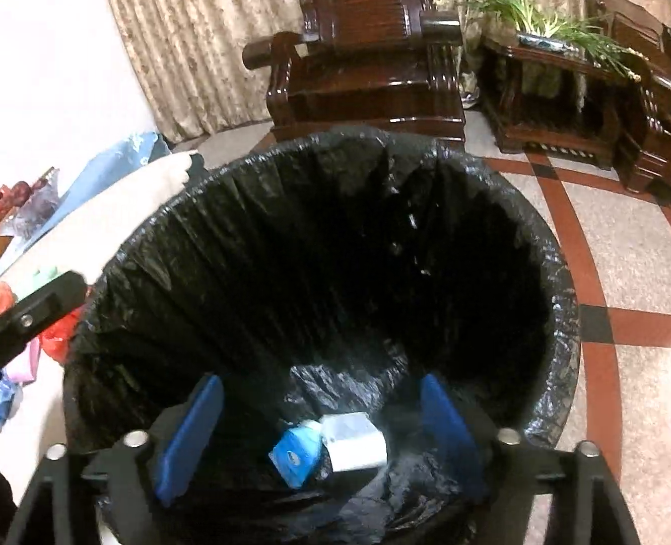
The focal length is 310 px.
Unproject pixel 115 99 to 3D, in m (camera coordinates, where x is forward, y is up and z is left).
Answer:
(1.653, 1.379, 1.659)

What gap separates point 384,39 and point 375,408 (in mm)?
1631

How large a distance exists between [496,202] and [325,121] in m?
1.111

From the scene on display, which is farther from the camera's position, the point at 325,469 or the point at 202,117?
the point at 202,117

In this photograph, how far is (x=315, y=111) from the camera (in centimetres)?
110.5

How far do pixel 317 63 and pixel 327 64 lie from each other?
0.102 metres

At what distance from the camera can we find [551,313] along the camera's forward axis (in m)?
0.120

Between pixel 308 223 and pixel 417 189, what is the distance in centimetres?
12.1

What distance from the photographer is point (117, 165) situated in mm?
716

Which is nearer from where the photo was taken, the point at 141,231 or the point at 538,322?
the point at 538,322

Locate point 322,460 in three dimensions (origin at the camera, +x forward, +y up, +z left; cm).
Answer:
(30.0, -20.9, 1.3)

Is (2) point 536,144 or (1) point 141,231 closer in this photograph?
(1) point 141,231

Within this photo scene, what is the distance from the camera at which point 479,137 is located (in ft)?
4.206

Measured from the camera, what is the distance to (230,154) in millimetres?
1710

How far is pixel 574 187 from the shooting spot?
0.938 metres

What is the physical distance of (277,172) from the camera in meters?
0.281

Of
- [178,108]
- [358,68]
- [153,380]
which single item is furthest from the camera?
[178,108]

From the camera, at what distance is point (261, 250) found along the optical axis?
12.59 inches

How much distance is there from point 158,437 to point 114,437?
0.428 feet

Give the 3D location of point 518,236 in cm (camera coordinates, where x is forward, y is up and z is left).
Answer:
(16.0, 2.3, -10.8)

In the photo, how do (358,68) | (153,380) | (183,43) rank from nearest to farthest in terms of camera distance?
(153,380) < (358,68) < (183,43)

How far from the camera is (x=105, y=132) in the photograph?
5.362 ft

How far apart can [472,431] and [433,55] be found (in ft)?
3.944
